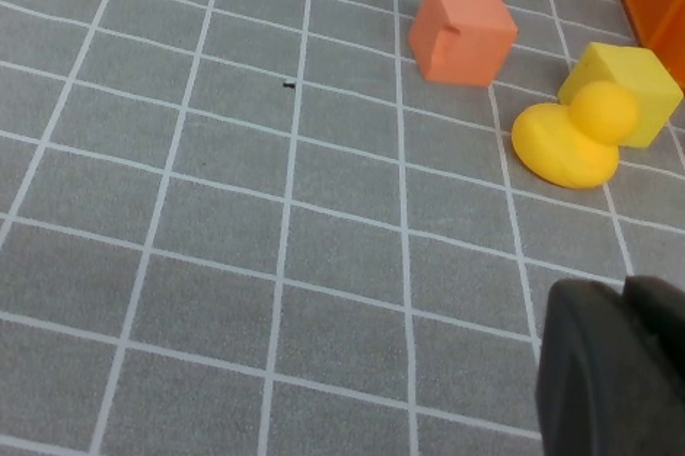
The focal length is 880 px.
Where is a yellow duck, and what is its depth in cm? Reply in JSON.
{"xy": [564, 142], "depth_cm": 40.1}
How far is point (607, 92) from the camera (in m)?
0.399
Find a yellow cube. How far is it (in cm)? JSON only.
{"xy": [630, 66], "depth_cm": 41.6}
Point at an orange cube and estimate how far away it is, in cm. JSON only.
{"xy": [461, 37], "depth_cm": 43.4}
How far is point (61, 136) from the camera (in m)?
0.359
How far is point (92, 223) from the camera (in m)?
0.328
